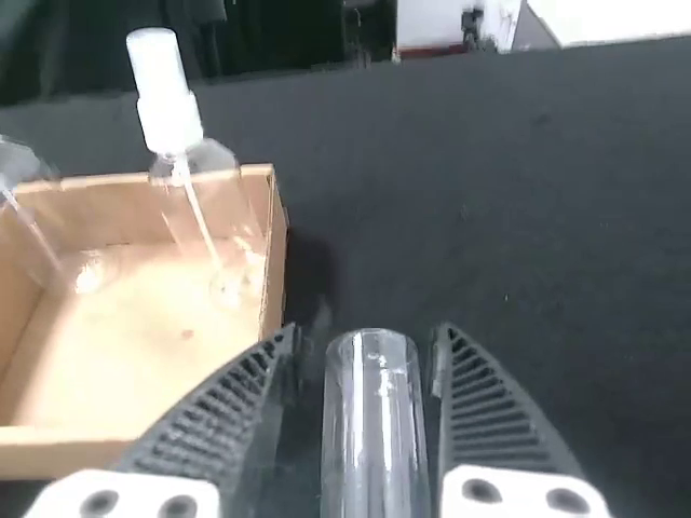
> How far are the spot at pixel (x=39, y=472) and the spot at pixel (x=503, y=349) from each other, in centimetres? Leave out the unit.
21.6
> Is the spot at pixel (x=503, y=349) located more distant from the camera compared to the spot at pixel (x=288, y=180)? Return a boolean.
false
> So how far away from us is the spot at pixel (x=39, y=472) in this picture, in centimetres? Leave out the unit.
21.4
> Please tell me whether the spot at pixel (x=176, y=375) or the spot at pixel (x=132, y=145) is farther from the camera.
spot at pixel (x=132, y=145)
